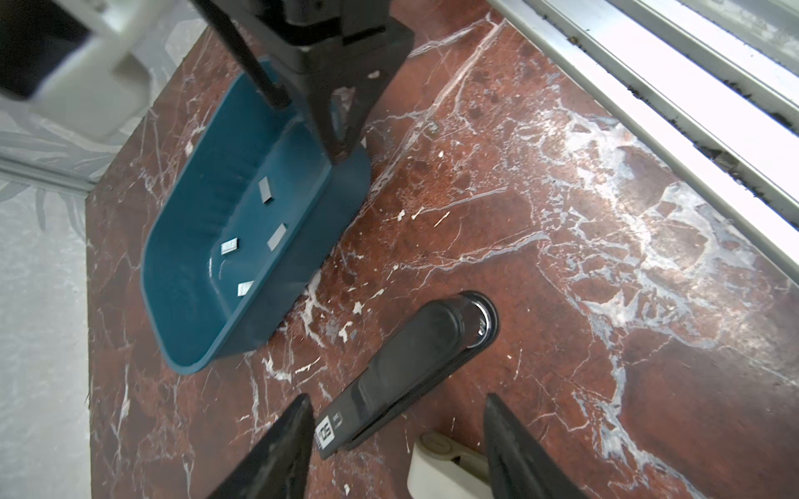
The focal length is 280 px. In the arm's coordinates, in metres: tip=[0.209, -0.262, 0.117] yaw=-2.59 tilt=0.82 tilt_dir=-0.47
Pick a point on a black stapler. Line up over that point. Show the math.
Black stapler: pixel (415, 345)
Spot straight below the gripper: (476, 360)
Gap right in the picture: about -0.016 m
Gap up in the picture: about 0.014 m
Picture right, in the arm's axes = (cos(yaw), sin(yaw)) = (cos(-2.59), sin(-2.59)) = (-0.852, -0.524)
Picture up, in the arm's axes = (-sin(yaw), cos(yaw)) = (0.524, -0.852)
Move = gap right * picture right + gap up * picture up = -0.016 * (-0.852, -0.524) + 0.014 * (0.524, -0.852) = (0.021, -0.004) m
New position = tip + move = (0.209, -0.262) + (0.021, -0.004) = (0.230, -0.266) m
Length of the move = sqrt(0.021^2 + (-0.004)^2) = 0.021 m
Lined up before the move (within 0.02 m)? 0.021 >= 0.02, so no
